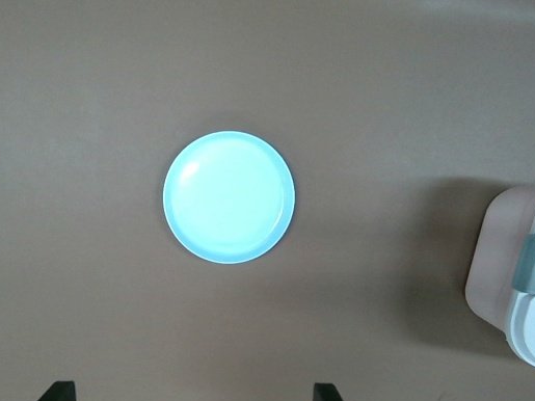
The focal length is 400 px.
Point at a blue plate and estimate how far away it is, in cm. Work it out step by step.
Pixel: (229, 197)
Edges: (162, 197), (295, 197)
Size in the image = 295 - 162 = 133 px
Actual size ~ 18.9 cm
Depth = focal length * actual size / size in the image = 400 * 18.9 / 133 = 56.8 cm
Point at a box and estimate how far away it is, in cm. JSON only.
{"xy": [519, 279], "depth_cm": 44.7}
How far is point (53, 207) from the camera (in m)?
0.593
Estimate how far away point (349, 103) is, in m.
0.560
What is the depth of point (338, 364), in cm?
62.6
